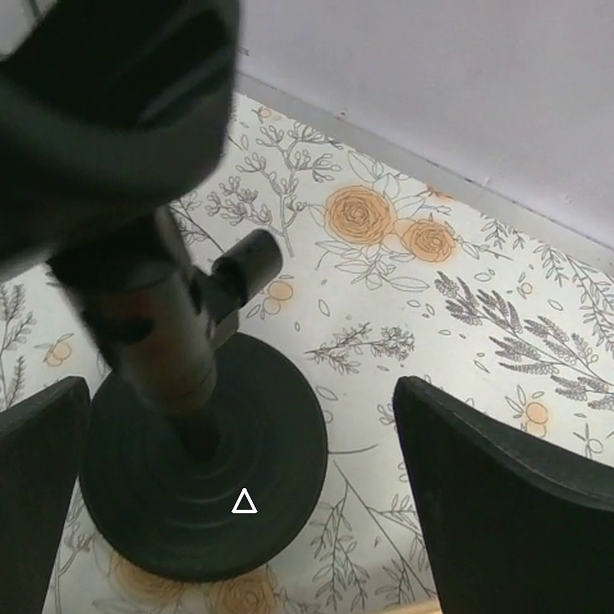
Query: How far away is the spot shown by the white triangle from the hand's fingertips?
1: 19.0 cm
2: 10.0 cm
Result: 2: 10.0 cm
